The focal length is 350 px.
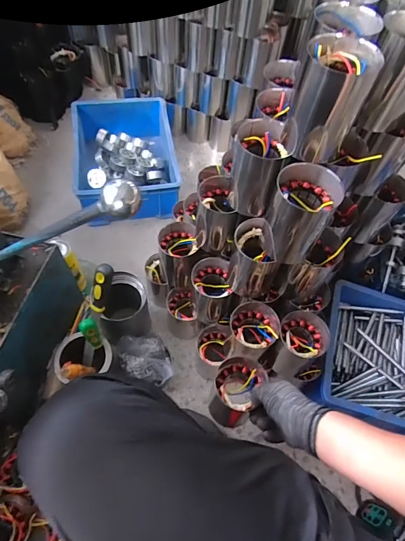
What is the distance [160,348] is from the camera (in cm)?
81.7

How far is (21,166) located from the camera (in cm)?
116.8

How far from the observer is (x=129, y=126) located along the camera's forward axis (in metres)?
1.224

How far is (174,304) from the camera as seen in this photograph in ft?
2.761

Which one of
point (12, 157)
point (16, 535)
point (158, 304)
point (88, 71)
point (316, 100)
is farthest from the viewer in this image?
point (88, 71)

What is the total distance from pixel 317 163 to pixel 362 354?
0.501 meters

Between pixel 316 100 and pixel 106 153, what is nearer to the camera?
pixel 316 100

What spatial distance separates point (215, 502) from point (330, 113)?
482 millimetres

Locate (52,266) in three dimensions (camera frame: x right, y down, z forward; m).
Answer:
(-0.308, -0.008, 0.721)

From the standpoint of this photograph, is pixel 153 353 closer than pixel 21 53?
Yes

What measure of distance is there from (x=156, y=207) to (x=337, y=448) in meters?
0.804

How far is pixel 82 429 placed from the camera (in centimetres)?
35.7

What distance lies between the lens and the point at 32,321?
27.86 inches

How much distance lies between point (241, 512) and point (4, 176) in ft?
3.205

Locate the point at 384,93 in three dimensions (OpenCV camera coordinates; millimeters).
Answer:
(274, -265, 530)

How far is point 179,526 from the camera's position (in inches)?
13.10

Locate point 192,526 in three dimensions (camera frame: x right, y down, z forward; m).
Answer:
(-0.010, 0.243, 0.336)

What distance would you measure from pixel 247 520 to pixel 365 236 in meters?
0.622

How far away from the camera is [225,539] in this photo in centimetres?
33.9

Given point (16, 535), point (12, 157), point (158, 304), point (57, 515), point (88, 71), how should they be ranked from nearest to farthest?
point (57, 515)
point (16, 535)
point (158, 304)
point (12, 157)
point (88, 71)

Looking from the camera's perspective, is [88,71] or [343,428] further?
[88,71]

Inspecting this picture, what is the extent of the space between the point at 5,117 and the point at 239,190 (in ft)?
3.025

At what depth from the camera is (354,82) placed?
1.401 ft
